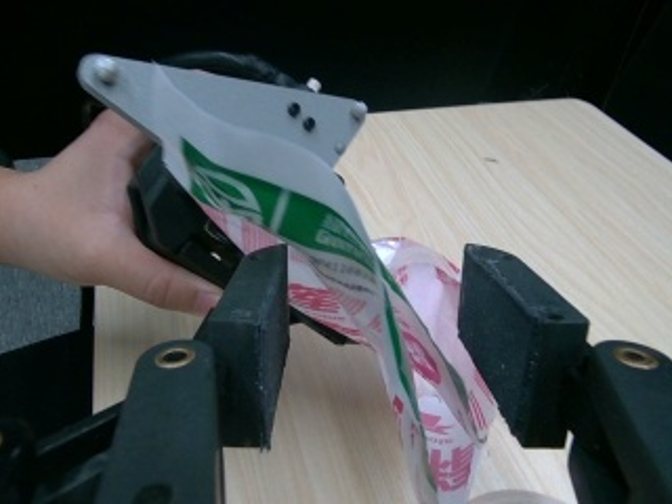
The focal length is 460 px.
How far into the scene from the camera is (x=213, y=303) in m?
0.196

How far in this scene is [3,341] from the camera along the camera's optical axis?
945 millimetres

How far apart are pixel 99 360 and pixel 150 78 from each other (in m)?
0.216

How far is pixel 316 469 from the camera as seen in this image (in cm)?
24.6

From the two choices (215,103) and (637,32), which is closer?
(215,103)

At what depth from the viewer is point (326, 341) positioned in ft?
0.994

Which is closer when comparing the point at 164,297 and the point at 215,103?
the point at 215,103

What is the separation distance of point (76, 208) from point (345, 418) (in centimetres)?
18.1

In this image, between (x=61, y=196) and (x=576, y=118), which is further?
(x=576, y=118)

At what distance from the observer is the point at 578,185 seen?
46.3cm

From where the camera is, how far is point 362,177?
1.427 ft

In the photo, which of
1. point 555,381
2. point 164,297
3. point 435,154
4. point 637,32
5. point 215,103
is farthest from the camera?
point 637,32

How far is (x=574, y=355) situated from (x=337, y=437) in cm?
21.1

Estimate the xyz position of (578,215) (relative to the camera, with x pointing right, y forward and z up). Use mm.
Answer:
(228, 427, 35)

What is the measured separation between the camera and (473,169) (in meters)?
0.463

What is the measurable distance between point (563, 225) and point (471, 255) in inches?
14.39

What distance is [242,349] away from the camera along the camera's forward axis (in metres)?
0.070

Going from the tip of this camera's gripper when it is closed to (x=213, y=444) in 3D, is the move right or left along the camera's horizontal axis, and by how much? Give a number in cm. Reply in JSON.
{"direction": "left", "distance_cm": 2.3}

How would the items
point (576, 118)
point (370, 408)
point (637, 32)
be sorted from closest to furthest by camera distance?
point (370, 408) < point (576, 118) < point (637, 32)

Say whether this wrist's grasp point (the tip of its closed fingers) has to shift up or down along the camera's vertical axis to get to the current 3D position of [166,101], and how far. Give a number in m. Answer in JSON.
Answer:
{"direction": "up", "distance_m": 0.044}

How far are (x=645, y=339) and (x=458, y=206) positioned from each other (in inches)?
6.97

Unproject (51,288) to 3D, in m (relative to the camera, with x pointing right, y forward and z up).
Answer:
(-0.655, 1.044, -0.085)

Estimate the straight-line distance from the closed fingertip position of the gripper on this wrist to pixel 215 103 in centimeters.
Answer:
6.8

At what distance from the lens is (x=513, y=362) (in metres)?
0.079

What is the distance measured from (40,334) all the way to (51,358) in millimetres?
712

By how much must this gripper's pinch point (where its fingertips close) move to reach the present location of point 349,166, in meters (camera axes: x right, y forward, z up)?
(0.005, 0.332, 0.089)

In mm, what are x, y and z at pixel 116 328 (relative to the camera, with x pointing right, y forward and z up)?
(-142, 294, -50)
